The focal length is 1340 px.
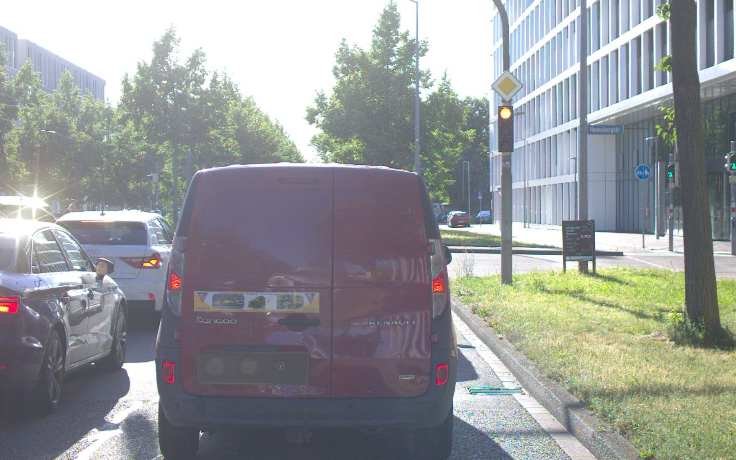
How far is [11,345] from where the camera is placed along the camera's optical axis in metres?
8.98

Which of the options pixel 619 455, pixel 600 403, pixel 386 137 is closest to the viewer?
pixel 619 455

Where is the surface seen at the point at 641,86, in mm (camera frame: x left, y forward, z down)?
(-13848, 67808, -7224)

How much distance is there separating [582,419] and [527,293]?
38.2ft

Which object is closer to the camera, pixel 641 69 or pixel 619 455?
pixel 619 455

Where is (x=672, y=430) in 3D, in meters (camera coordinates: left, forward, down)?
(-1.92, 8.45, 1.25)

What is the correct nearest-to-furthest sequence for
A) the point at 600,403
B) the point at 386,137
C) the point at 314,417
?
1. the point at 314,417
2. the point at 600,403
3. the point at 386,137

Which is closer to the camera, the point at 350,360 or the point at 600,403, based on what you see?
the point at 350,360

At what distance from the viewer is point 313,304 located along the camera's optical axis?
747 cm

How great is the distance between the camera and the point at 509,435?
9211 mm

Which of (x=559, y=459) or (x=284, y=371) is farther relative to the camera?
(x=559, y=459)

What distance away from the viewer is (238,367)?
758 cm

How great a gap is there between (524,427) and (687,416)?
126cm

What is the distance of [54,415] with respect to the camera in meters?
9.60

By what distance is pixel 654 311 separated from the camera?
714 inches

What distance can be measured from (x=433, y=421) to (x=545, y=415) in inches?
113

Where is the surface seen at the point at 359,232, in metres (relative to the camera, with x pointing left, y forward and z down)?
(0.05, 7.48, 0.01)

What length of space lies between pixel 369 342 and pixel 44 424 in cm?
303

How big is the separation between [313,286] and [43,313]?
104 inches

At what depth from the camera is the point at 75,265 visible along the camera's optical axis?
35.4 ft

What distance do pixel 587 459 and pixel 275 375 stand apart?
2.20 m

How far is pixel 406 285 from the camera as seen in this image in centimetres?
753

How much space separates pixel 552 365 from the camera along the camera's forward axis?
473 inches
